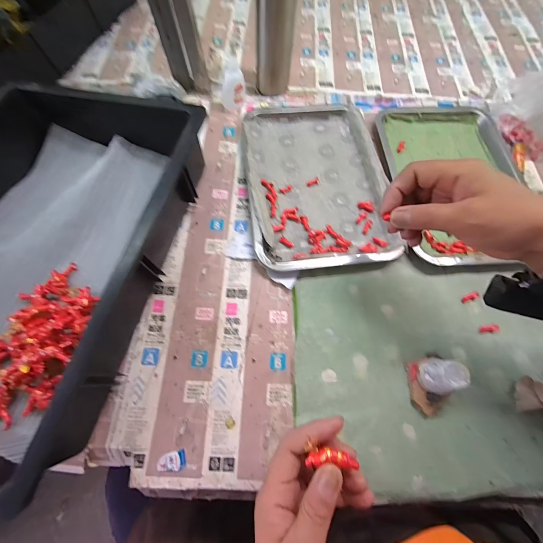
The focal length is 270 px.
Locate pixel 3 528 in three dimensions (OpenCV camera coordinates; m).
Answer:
(-0.818, 0.784, 0.810)

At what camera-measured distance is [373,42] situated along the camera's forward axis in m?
0.576

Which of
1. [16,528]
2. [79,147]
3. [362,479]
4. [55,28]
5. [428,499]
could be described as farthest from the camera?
[16,528]

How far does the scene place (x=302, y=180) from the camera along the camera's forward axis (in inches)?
16.96

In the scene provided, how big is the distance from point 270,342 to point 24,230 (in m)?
0.373

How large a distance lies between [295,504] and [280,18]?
0.607 metres

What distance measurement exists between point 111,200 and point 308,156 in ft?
1.035

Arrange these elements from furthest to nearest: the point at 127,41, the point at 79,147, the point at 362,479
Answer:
the point at 127,41 > the point at 79,147 > the point at 362,479

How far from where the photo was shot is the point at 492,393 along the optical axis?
1.037 ft

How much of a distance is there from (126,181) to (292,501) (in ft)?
1.449

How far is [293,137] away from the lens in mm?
464

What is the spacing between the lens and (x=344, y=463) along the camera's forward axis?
21.0 cm

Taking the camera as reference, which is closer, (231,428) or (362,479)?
(362,479)

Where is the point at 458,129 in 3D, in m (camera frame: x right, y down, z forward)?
(0.333, -0.253, 0.472)

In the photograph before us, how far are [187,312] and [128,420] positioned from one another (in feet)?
0.438

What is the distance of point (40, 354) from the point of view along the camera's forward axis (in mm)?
279

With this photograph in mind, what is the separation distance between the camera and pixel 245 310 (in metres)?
0.346

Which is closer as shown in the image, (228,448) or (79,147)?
(228,448)

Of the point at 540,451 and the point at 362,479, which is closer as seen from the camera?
the point at 362,479

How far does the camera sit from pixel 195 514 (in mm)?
367

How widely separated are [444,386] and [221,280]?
28.7 cm

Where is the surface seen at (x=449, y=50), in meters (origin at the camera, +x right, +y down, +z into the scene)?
(0.379, -0.472, 0.566)

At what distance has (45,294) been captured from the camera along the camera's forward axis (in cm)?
34.0
